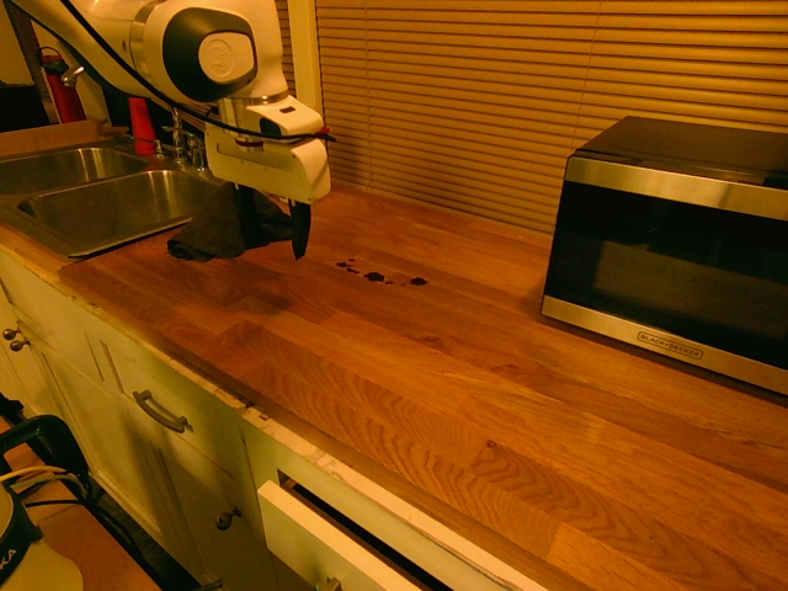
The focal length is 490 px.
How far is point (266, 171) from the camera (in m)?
0.624
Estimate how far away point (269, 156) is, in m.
0.612
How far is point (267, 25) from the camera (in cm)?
53.7
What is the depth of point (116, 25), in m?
0.479
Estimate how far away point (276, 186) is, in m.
0.626
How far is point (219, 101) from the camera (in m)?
0.576
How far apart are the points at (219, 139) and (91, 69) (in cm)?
16.3
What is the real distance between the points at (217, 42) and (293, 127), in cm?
11.4
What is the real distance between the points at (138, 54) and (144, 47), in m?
0.013
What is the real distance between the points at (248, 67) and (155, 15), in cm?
9.2
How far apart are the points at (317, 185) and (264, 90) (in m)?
0.121
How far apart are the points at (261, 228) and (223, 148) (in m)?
0.125
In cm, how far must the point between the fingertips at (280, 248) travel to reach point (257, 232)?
4.4
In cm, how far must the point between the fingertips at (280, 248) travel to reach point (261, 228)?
4.5
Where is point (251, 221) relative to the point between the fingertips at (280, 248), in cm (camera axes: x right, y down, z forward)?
-3.9, -3.9, -0.7
